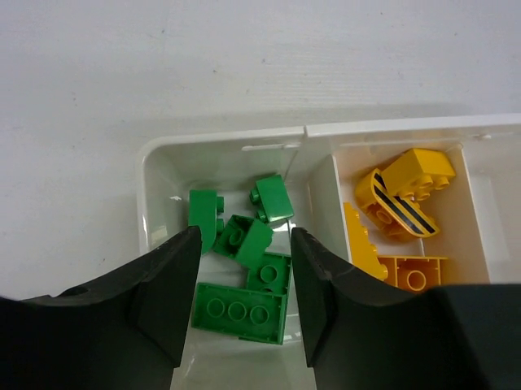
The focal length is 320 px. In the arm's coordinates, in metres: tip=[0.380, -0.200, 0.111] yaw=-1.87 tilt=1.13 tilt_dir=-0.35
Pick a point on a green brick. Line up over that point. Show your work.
Green brick: at (250, 314)
Spot straight below the gripper: (244, 246)
Error right in the picture ≈ 0.005 m
Error up in the picture ≈ -0.044 m
Picture right, in the arm's axes = (cos(yaw), sin(yaw)) = (cos(-1.87), sin(-1.87)) = (-0.295, -0.956)
Picture up, in the arm's axes = (-sin(yaw), cos(yaw)) = (0.956, -0.295)
Move = error right × picture right + error up × picture up = 0.005 × (-0.295, -0.956) + (-0.044) × (0.956, -0.295) = (-0.044, 0.008) m
Goal = tip + move = (0.380, -0.200) + (-0.044, 0.008) = (0.336, -0.192) m
Distance to move = √((-0.044)² + 0.008²) = 0.045 m
Lined up already (within 0.02 m)? 0.045 ≥ 0.02, so no
